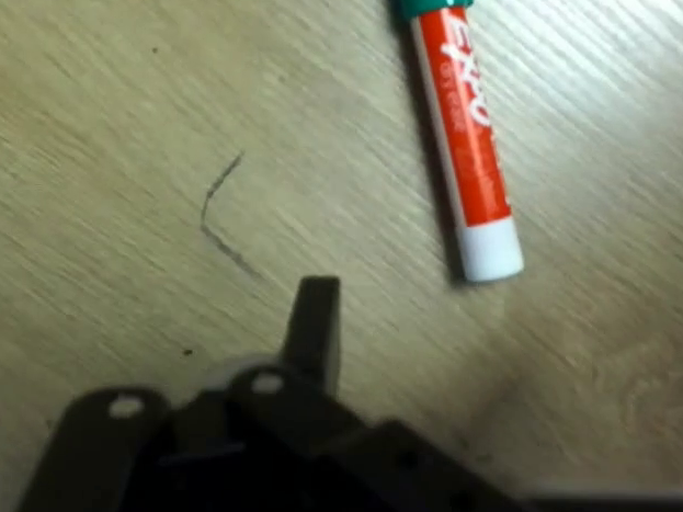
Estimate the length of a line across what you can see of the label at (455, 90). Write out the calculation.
Actual span ~ 6.4 cm
Opposite edges: (438, 11), (486, 223)
Apparent span = sqrt((486 - 438)**2 + (223 - 11)**2) = 217 px
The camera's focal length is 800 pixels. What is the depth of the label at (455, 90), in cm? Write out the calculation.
Distance from the camera = focal length * actual span / apparent span = 800 * 6.4 / 217 = 23.6 cm
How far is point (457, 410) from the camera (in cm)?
26.0
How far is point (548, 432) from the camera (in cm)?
26.2
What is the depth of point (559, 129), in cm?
25.7
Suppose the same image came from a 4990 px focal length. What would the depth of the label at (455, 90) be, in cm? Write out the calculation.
Distance from the camera = focal length * actual span / apparent span = 4990 * 6.4 / 217 = 147.2 cm
